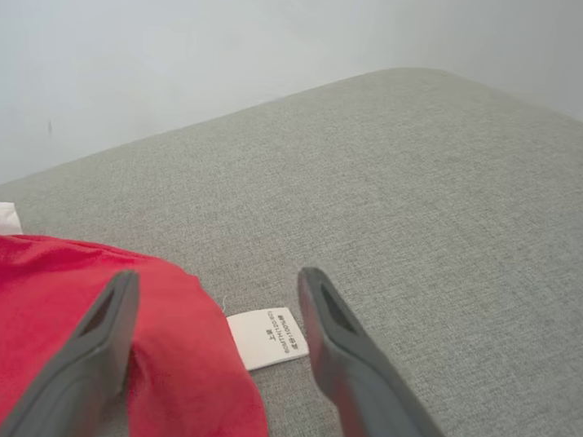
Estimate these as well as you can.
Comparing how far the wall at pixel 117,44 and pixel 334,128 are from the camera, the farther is the wall at pixel 117,44.
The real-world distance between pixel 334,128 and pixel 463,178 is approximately 0.121 m.
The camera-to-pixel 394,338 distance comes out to 0.178 m.
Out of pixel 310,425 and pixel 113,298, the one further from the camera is pixel 310,425.
